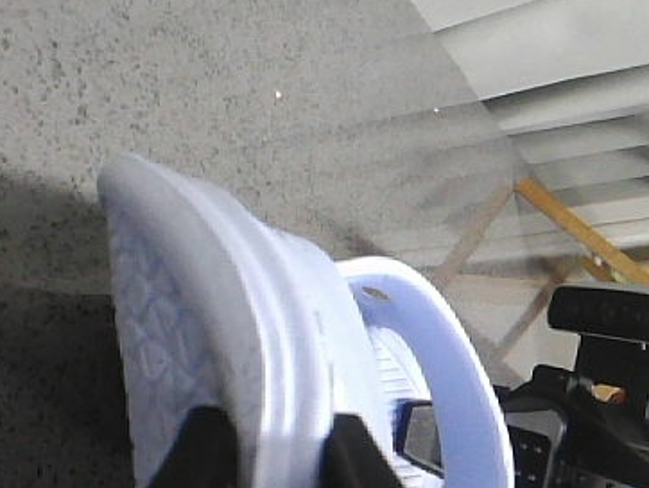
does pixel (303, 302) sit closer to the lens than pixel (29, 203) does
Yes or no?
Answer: yes
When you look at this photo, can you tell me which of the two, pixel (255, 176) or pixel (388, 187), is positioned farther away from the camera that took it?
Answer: pixel (388, 187)
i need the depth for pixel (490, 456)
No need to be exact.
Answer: 30 cm
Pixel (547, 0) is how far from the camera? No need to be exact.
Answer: 72 cm
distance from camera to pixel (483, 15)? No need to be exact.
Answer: 72 cm
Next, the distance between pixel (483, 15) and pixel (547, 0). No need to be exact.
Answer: 5 cm
